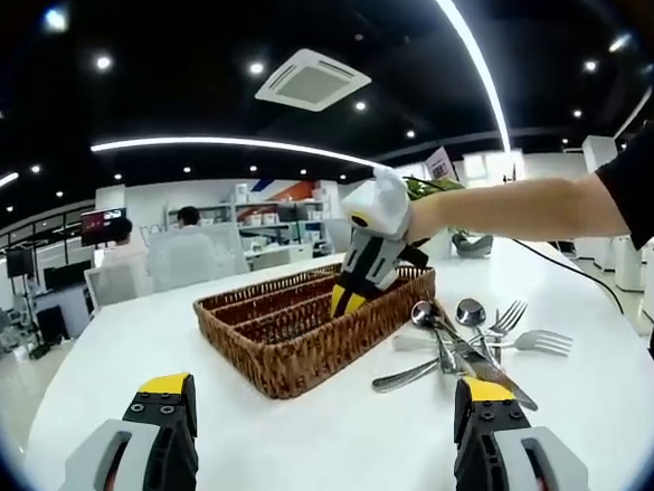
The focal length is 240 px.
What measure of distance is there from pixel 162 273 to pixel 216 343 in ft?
2.54

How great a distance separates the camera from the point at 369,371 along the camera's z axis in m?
0.19

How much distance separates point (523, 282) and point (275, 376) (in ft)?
1.72

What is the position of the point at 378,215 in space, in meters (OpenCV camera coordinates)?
(0.055, -0.033, 0.249)

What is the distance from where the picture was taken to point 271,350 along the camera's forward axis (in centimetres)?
15.9

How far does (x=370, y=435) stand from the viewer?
0.365ft

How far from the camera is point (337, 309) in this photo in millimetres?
289

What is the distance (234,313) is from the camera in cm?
29.7

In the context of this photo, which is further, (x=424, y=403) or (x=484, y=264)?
(x=484, y=264)

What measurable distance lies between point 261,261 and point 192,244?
6.692 ft

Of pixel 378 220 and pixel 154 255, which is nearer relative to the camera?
pixel 378 220

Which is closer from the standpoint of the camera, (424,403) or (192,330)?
(424,403)

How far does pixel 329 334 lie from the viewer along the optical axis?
7.60 inches

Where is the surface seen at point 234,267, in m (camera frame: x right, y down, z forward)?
(-0.419, 0.097, 1.008)

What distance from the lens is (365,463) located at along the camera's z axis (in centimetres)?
8.8

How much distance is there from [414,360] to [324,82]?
7.417 ft

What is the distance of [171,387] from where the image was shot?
72 millimetres

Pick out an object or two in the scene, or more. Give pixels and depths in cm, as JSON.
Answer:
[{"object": "basket", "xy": [282, 351], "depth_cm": 16.2}]
